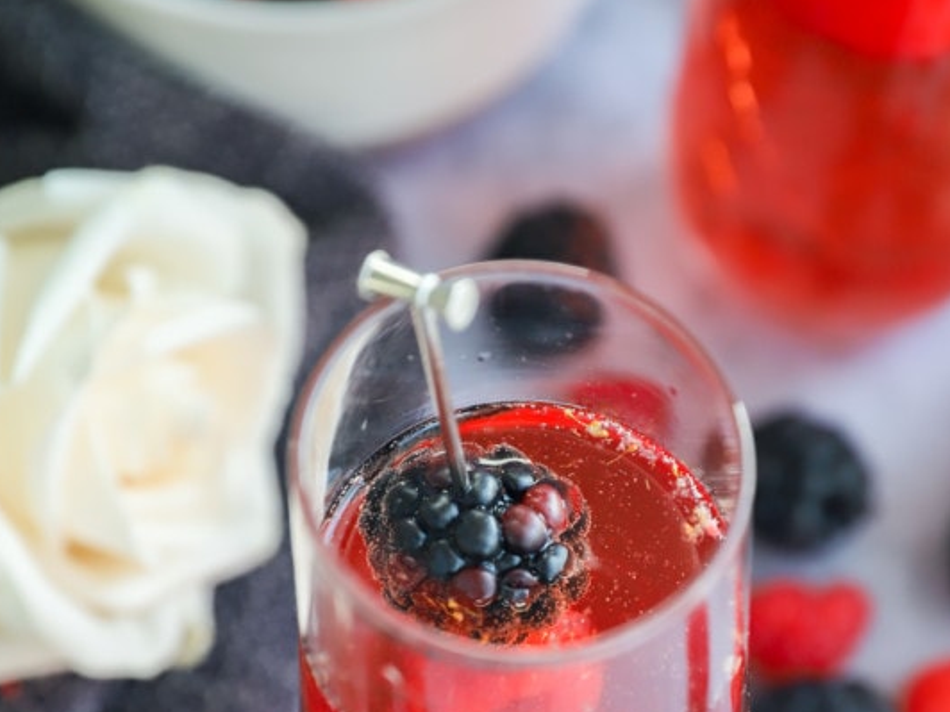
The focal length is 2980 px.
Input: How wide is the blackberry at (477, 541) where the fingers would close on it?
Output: 2.5 cm.
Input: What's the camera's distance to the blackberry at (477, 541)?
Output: 39.5 cm.
